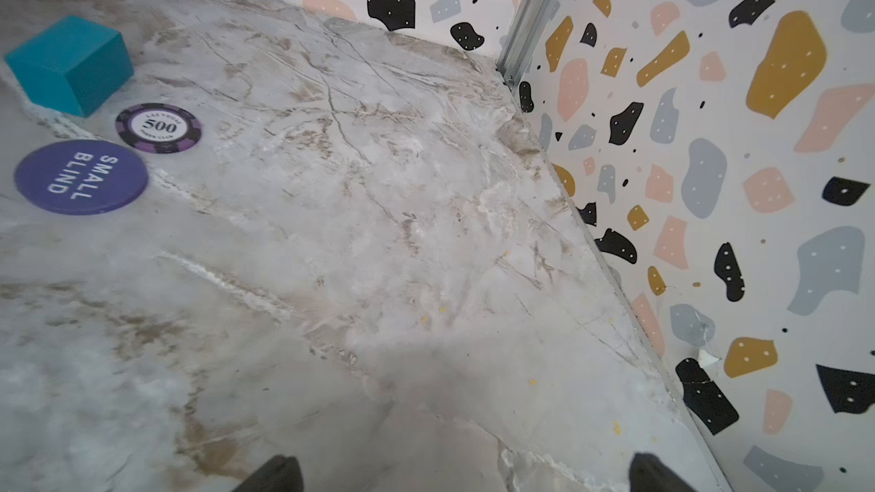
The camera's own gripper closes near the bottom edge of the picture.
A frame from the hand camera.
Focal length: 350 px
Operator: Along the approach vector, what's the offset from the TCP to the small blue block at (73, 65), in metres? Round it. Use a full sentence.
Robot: Looking down the gripper's axis, the fingertips are behind the small blue block at (73, 65) by 0.15 m.
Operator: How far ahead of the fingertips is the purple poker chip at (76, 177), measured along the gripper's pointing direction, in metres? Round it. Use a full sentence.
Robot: The forward offset of the purple poker chip at (76, 177) from the gripper's fingertips along the approach axis is 0.11 m.
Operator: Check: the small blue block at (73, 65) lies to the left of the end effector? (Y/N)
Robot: Y
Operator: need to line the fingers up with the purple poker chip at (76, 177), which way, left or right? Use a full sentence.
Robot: To reach the purple poker chip at (76, 177), the hand has to go left.
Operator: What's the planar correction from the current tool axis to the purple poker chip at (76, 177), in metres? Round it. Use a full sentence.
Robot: The alignment correction needed for the purple poker chip at (76, 177) in the gripper frame is 0.20 m to the left and 0.05 m up.
